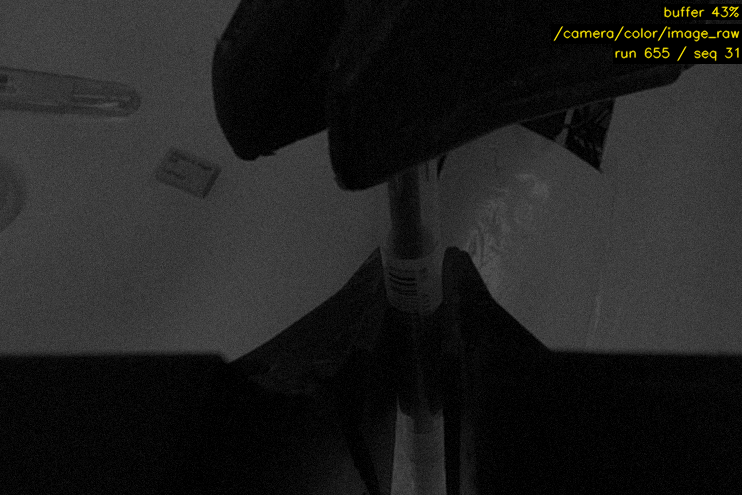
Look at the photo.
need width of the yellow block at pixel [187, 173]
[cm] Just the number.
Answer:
2.4
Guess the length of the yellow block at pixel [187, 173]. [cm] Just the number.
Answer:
3.5
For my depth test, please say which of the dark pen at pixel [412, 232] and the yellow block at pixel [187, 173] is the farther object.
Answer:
yellow block
